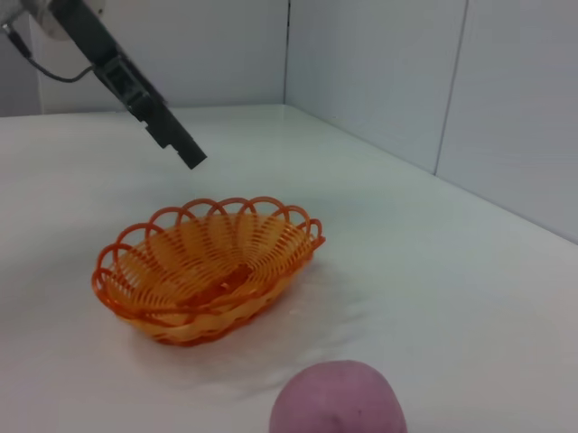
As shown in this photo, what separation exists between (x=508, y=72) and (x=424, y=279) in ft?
0.824

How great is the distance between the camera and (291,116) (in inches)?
35.42

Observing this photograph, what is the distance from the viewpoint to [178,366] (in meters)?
0.324

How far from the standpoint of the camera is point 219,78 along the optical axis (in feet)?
2.995

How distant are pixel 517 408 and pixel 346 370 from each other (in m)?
0.116

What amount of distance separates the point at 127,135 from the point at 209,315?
1.600 feet

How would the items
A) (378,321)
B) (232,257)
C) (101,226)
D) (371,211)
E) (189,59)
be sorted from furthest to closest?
(189,59), (371,211), (101,226), (232,257), (378,321)

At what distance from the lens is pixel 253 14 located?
898 mm

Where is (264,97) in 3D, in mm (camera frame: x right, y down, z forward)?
(-54, -211, 963)

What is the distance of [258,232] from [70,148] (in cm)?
35.5

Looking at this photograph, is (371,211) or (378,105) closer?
(371,211)

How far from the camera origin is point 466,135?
2.014 feet

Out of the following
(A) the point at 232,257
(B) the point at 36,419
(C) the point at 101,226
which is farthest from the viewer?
(C) the point at 101,226

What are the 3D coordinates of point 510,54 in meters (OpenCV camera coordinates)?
(0.213, -0.162, 0.546)

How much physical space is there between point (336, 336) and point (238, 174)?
0.312 meters

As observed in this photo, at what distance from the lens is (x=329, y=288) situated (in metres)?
0.416

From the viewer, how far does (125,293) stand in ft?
1.192

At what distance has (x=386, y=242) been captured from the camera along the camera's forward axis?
0.494 metres

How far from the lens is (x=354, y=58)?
30.67 inches

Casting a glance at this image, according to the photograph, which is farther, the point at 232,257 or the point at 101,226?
the point at 101,226

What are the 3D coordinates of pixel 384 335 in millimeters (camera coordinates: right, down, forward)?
(60, 79, 366)

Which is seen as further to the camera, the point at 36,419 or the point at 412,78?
the point at 412,78

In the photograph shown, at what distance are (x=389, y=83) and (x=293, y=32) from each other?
0.900 feet
